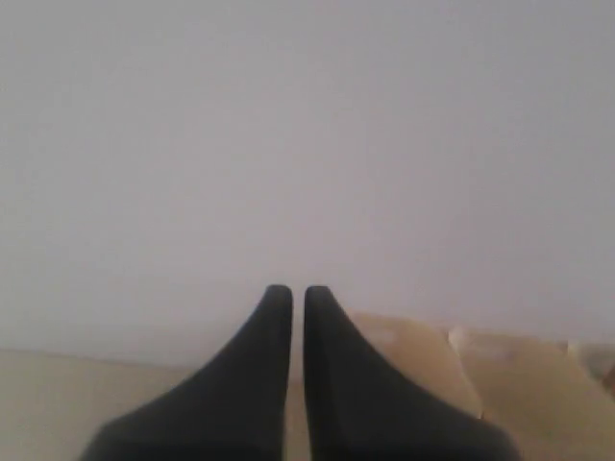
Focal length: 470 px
Between the spot at 39,299 and the spot at 334,58, which is at greater depth?

The spot at 39,299.

I want to know how far the spot at 489,234 is from the camera.

Approximately 65.8 centimeters.

Check which of the spot at 231,125 and the spot at 176,368 is farther from the camera.

The spot at 176,368.

